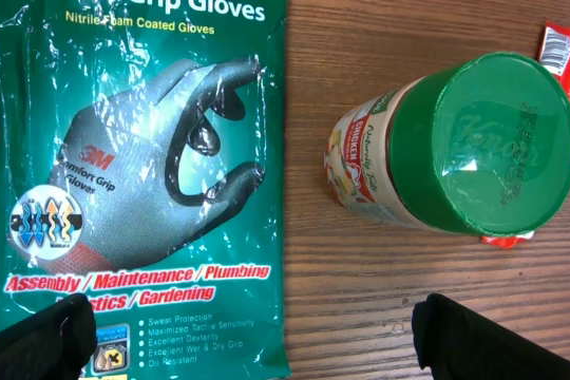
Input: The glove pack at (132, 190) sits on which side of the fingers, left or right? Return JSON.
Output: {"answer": "left"}
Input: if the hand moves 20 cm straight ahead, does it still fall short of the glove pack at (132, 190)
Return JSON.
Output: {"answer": false}
